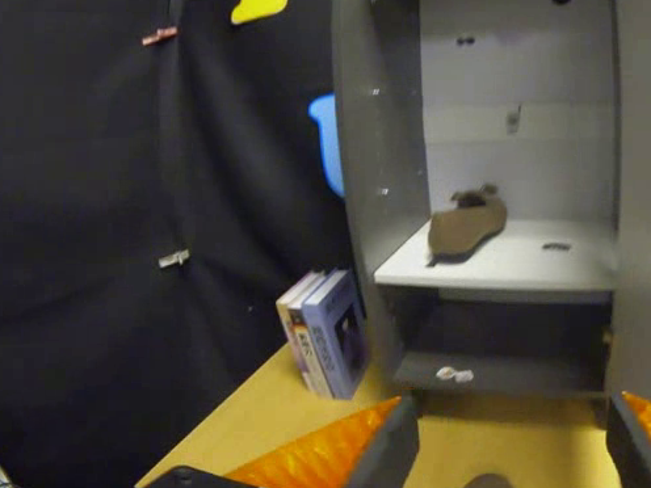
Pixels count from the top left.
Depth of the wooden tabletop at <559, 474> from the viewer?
roughly 47 centimetres
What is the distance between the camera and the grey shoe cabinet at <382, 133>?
roughly 61 centimetres
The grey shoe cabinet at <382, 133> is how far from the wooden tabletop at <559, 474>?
roughly 63 centimetres
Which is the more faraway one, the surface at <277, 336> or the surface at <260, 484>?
the surface at <277, 336>
